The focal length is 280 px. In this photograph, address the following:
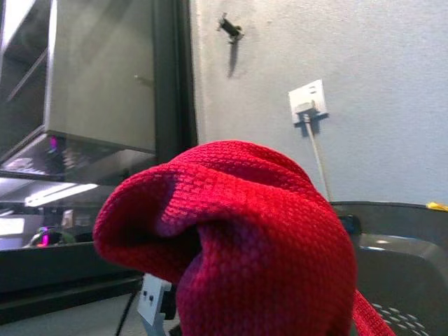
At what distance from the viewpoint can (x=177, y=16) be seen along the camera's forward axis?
3.016ft

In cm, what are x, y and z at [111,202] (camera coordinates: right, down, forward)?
(-2.7, 0.9, 6.8)

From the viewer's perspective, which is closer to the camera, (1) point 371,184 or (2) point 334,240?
(2) point 334,240

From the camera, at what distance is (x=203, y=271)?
0.064 metres

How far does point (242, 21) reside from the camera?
2.743 ft

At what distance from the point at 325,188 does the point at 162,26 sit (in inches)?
26.81

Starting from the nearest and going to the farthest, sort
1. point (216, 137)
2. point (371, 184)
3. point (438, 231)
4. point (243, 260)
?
point (243, 260), point (438, 231), point (371, 184), point (216, 137)

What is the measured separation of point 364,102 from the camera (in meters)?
0.571

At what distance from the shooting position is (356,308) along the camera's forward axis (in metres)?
0.116

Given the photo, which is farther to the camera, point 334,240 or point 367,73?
point 367,73

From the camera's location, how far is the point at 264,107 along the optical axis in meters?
0.730

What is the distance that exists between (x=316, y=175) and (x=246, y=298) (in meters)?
0.588

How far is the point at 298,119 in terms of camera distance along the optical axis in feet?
2.173

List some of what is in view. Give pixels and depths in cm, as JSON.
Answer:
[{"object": "red garment", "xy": [245, 238], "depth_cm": 6.1}, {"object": "wall socket", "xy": [308, 102], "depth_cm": 64.7}]

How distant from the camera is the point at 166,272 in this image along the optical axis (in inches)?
2.88

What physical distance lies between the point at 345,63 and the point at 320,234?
0.634 meters

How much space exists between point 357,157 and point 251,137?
27.2 centimetres

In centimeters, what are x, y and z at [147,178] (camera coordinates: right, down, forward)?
(-1.8, 0.3, 6.6)
